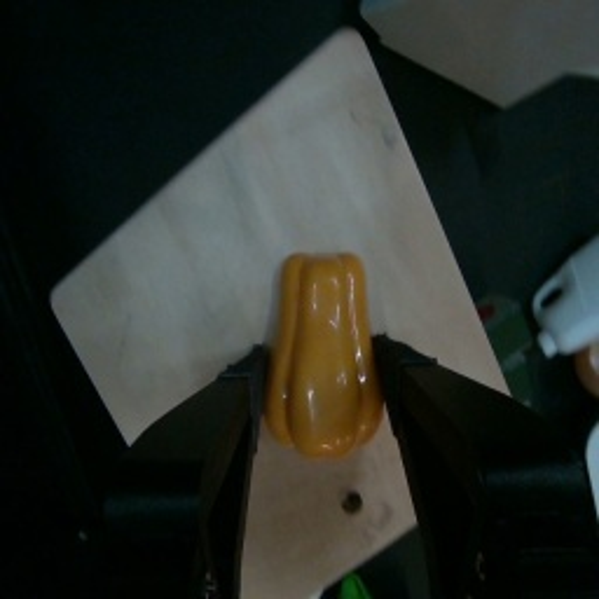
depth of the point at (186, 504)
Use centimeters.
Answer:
Maybe 7.0 centimeters.
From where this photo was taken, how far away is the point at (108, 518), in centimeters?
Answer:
Roughly 7.0 centimeters from the viewpoint.
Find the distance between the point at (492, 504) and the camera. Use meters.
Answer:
I'd say 0.070 meters.
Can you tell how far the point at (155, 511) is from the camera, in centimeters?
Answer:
Around 7.0 centimeters.
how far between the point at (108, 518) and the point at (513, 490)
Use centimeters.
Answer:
approx 7.8 centimeters
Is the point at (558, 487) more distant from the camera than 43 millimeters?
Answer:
yes
